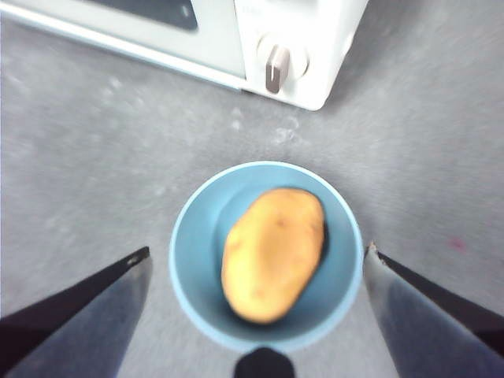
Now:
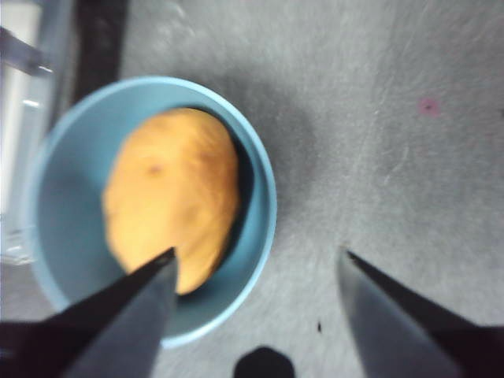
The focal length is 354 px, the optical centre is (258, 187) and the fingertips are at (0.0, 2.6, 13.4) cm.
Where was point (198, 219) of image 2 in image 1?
[299, 267]
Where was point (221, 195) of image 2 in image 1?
[316, 256]
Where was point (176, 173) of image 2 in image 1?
[296, 231]
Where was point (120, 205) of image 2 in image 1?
[246, 240]
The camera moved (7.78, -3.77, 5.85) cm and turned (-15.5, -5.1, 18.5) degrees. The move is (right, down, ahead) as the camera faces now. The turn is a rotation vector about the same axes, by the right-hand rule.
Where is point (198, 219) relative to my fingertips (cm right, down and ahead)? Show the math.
Same point in image 1: (299, 267)
Lens distortion: small
Corrected for the turn = (299, 267) rotated by (15.5, 5.1, -18.5) degrees = (338, 150)
Disparity in x = 338 − 198 = 140 px
Pixels from centre = 338 − 258 = 80 px
Depth = (focal length × move right − pixels from centre × move ahead) ÷ disparity = (354 × 7.78 − 80 × 5.85) ÷ 140 = (2754.12 − 468) ÷ 140 = 2286.12 ÷ 140 = 16.3 cm
Right of the camera = (x − centre x) × depth ÷ focal length = (198 − 258) × 16.3 ÷ 354 = -2.8 cm
Down from the camera = (y − centre y) × depth ÷ focal length = (219 − 187) × 16.3 ÷ 354 = 1.5 cm
From the fingertips = (right, down, depth) − fingertips = (-2.8, 1.5, 16.3) − (0.0, 2.6, 13.4) = (-2.8, -1.1, 2.9) cm
Between the fingers? no
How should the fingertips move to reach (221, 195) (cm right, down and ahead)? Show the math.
Same point in image 1: (316, 256)
Lens distortion: small
Corrected for the turn = (316, 256) rotated by (15.5, 5.1, -18.5) degrees = (352, 134)
Disparity in x = 352 − 221 = 131 px
Pixels from centre = 352 − 258 = 94 px
Depth = (focal length × move right − pixels from centre × move ahead) ÷ disparity = (354 × 7.78 − 94 × 5.85) ÷ 131 = (2754.12 − 549.9) ÷ 131 = 2204.22 ÷ 131 = 16.8 cm
Right of the camera = (x − centre x) × depth ÷ focal length = (221 − 258) × 16.8 ÷ 354 = -1.8 cm
Down from the camera = (y − centre y) × depth ÷ focal length = (195 − 187) × 16.8 ÷ 354 = 0.4 cm
From the fingertips = (right, down, depth) − fingertips = (-1.8, 0.4, 16.8) − (0.0, 2.6, 13.4) = (-1.8, -2.2, 3.4) cm
Between the fingers? no
